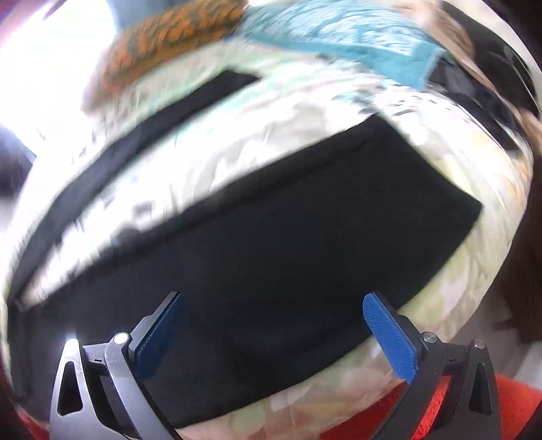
(1) So how far is pixel (146,184) from the sheet at (236,142)? If something is missing from the image, reply "NOT_FOUND".
Solution: Roughly 4.4 inches.
